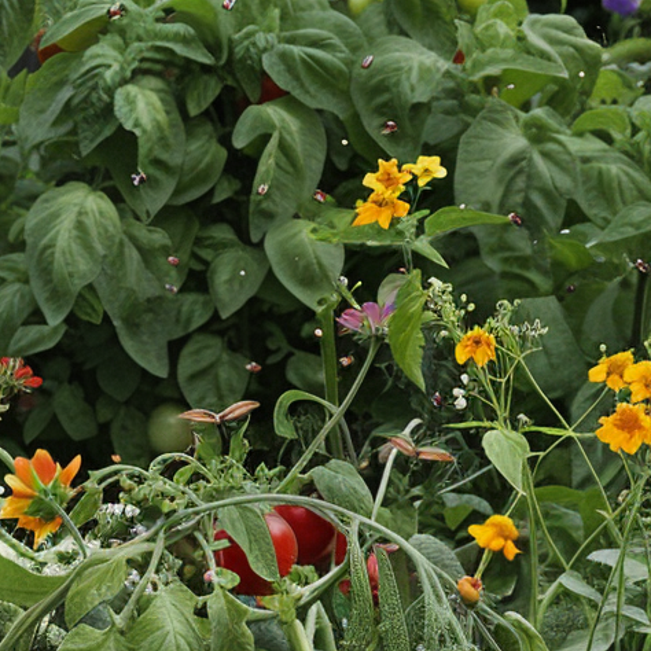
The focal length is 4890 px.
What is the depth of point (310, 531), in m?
3.283
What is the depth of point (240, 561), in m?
3.192
